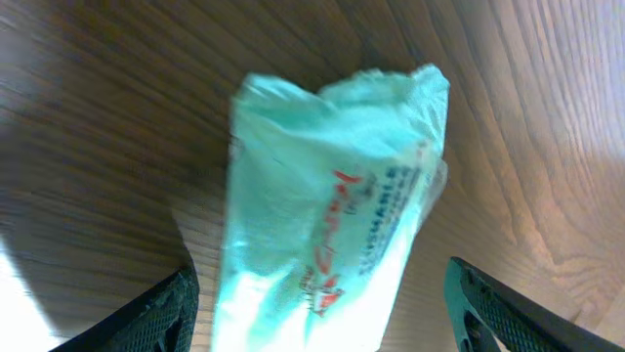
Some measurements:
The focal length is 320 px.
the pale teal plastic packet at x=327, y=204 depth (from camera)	10.4 centimetres
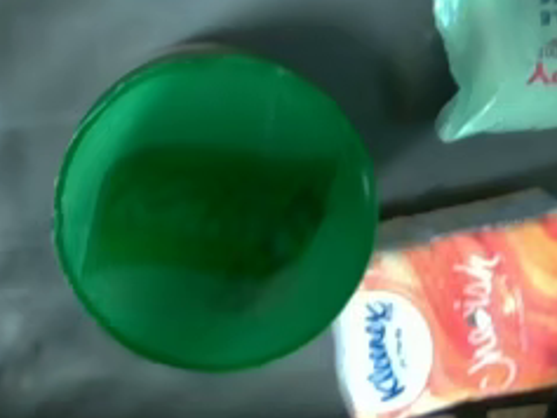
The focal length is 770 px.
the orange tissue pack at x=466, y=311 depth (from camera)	22.9 centimetres
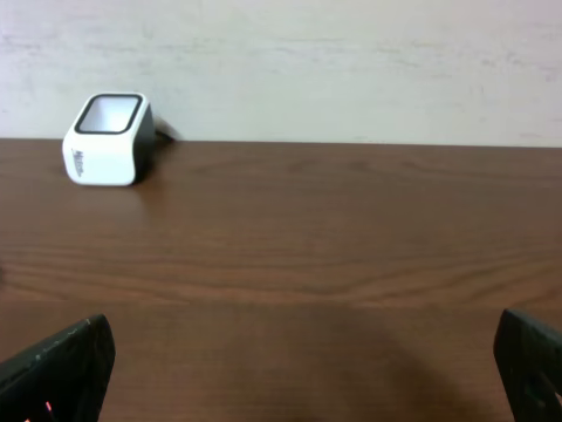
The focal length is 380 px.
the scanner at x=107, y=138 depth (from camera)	46.7 centimetres
